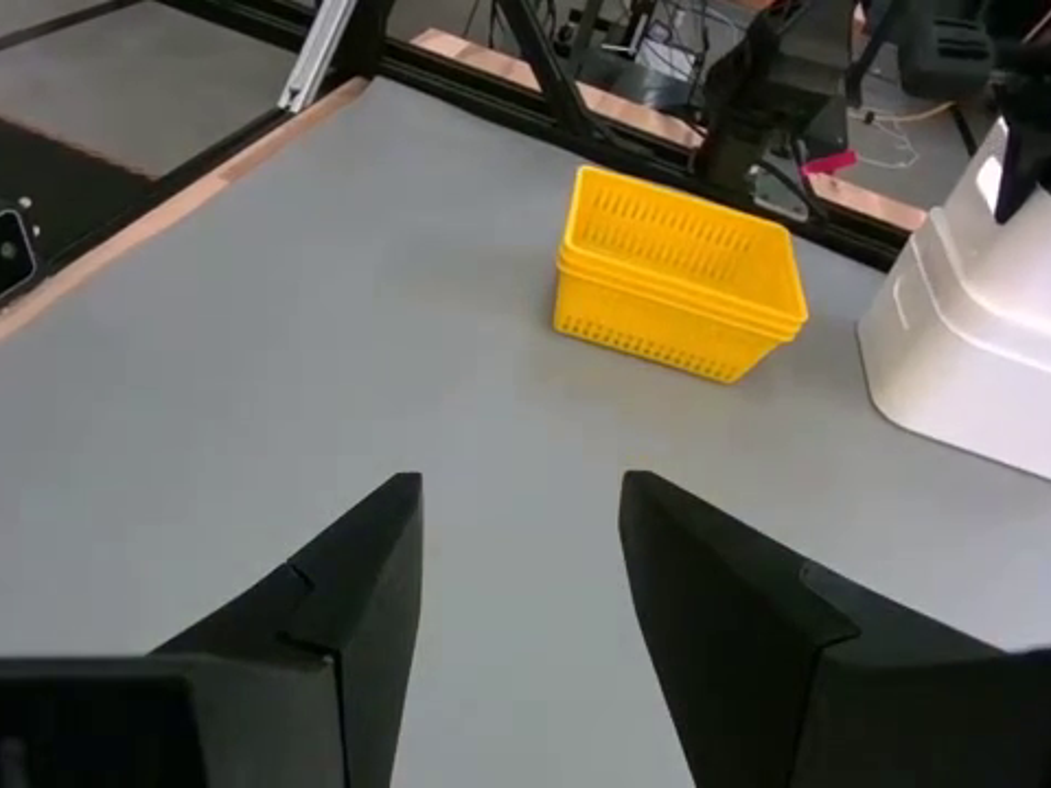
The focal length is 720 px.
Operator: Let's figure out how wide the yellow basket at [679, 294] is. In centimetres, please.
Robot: Around 14.8 centimetres across.
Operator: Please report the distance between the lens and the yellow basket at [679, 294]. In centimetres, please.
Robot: 41.7 centimetres, roughly.
